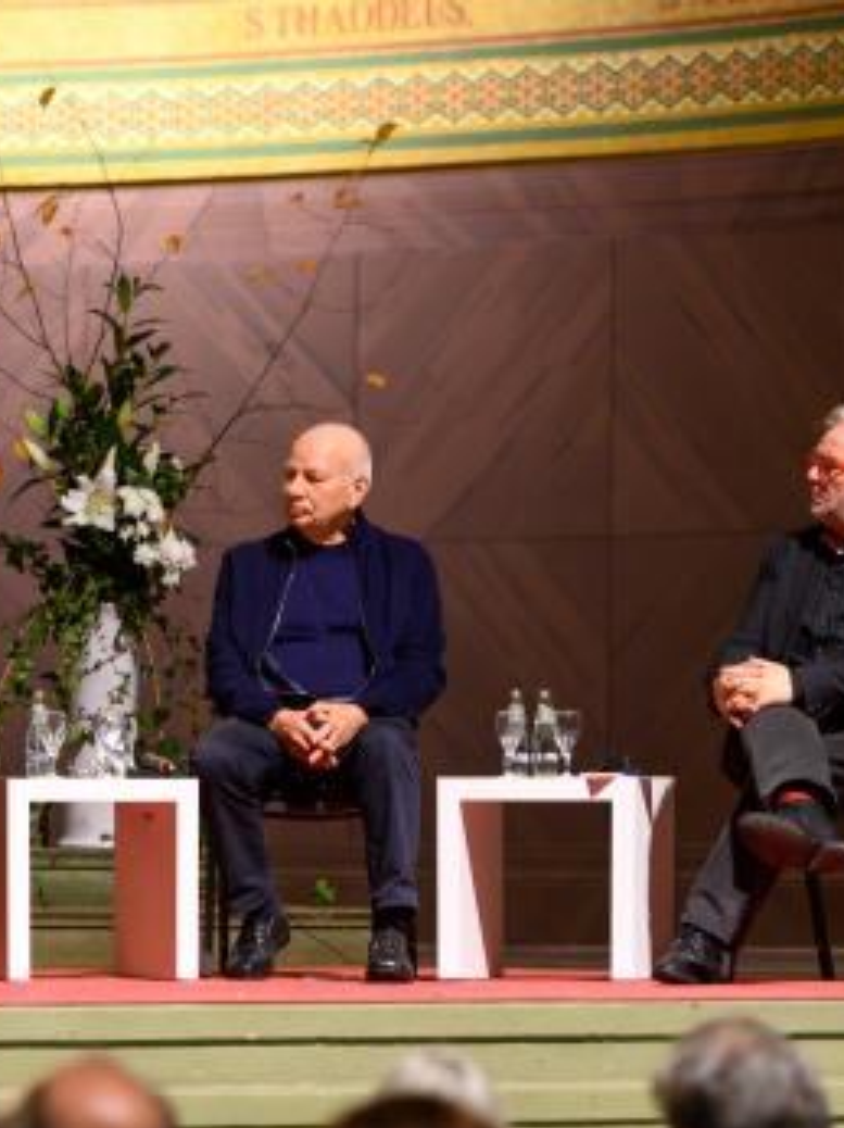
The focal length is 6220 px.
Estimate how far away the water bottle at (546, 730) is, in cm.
1372.4
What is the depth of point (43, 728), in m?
13.78
